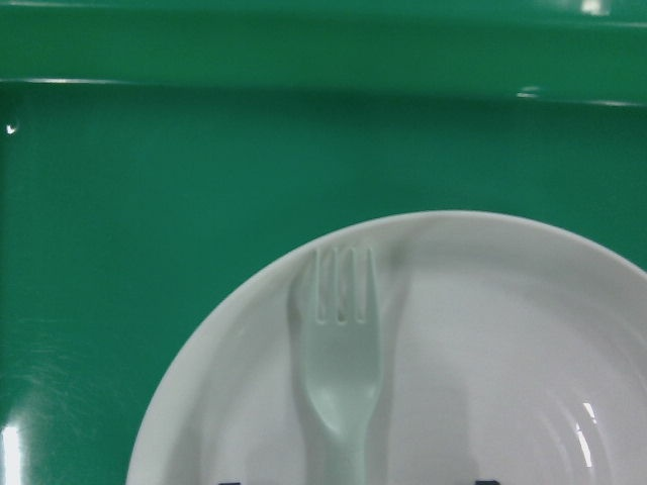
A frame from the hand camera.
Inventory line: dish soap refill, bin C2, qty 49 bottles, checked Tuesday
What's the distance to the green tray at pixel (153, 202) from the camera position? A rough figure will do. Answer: 14 centimetres
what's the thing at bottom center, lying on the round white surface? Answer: a pale plastic fork
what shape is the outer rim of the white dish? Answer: Its visible rim is a smooth curve, like part of a circle.
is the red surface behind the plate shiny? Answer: The surface behind the plate is green, not red, and it does look shiny with some glare spots.
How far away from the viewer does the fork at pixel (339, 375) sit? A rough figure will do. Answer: 13 centimetres
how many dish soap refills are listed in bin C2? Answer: 49 bottles
